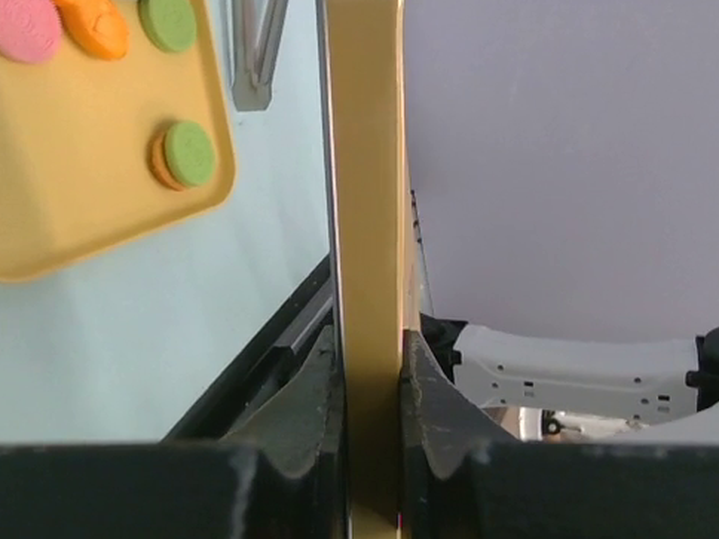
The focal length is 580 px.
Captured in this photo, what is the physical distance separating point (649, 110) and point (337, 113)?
0.71 meters

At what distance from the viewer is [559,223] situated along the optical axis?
79.4 cm

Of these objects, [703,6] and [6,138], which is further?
[703,6]

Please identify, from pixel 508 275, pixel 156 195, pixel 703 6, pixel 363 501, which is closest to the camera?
pixel 363 501

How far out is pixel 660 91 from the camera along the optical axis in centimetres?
66.7

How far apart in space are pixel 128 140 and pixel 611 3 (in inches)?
21.58

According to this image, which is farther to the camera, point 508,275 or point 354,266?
point 508,275

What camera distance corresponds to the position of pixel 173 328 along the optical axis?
0.41 metres

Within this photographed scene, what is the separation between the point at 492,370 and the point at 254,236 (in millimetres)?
231

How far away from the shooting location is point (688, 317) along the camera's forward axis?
81.4cm

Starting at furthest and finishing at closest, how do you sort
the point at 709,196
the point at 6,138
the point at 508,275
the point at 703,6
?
the point at 508,275 > the point at 709,196 > the point at 703,6 > the point at 6,138

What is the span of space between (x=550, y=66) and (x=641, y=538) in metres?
0.74

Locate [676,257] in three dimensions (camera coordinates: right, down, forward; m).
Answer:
(0.432, -0.016, 0.770)

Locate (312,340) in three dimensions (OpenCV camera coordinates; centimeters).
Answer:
(-4.6, 7.1, 57.7)

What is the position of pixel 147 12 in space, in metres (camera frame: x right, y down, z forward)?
(-0.133, -0.162, 0.369)

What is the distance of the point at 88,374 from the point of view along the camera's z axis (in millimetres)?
343

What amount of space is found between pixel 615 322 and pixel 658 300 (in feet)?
0.23

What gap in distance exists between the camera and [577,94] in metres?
0.70

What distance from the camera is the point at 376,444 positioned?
4.25 inches

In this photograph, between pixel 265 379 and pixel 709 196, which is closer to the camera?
pixel 265 379

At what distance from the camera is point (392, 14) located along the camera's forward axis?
0.09 metres

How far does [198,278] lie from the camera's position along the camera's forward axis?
430 mm

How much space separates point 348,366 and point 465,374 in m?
0.41
